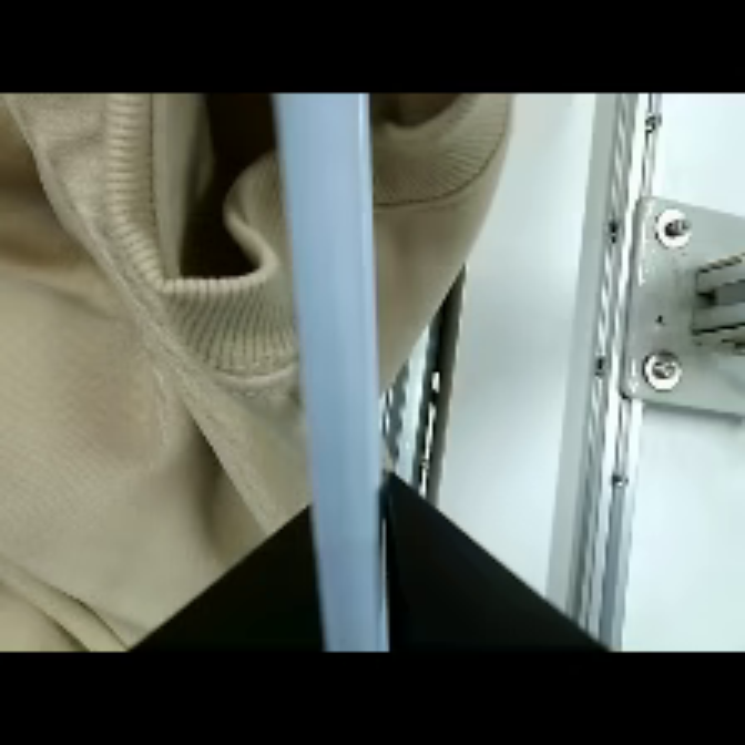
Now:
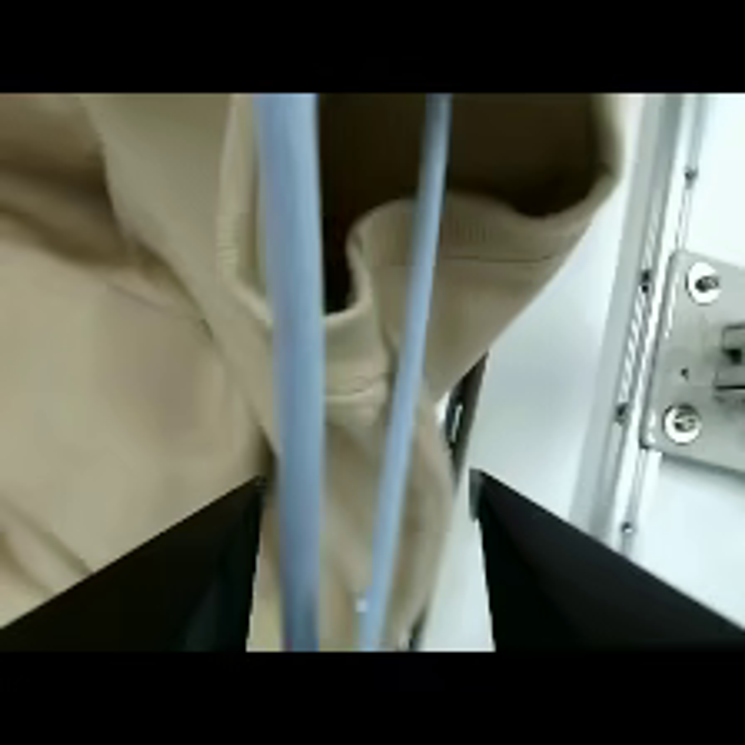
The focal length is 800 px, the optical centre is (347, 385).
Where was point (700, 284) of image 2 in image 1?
[669, 229]
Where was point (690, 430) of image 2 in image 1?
[670, 377]
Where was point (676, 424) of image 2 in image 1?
[656, 371]
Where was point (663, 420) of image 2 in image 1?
[643, 369]
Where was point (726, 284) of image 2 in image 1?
[697, 227]
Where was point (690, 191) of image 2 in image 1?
[653, 136]
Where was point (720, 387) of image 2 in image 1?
[697, 331]
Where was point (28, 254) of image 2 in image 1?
out of view
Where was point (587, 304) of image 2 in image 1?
[557, 260]
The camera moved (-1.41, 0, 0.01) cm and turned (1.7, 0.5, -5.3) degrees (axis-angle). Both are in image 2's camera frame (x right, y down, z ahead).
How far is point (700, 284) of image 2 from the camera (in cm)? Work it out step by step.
Same point in image 1: (669, 229)
Lens distortion: small
Without the rotation = (669, 229) rotated by (-1.7, -0.5, 5.3) degrees = (671, 284)
Parallax in x = 671 - 700 = -29 px
Pixels from centre = 671 - 347 = 324 px
Depth = (focal length · move right - pixels from centre · move ahead) / parallax = (800 · (-1.41) - 324 · 0.01) / (-29) = (-1128 - 3.24) / (-29) = -1131.24 / (-29) = 39.0 cm
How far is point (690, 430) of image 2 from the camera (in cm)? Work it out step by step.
Same point in image 1: (670, 377)
Lens distortion: small
Without the rotation = (670, 377) rotated by (-1.7, -0.5, 5.3) degrees = (660, 430)
Parallax in x = 660 - 690 = -30 px
Pixels from centre = 660 - 347 = 313 px
Depth = (focal length · move right - pixels from centre · move ahead) / parallax = (800 · (-1.41) - 313 · 0.01) / (-30) = (-1128 - 3.13) / (-30) = -1131.13 / (-30) = 37.7 cm
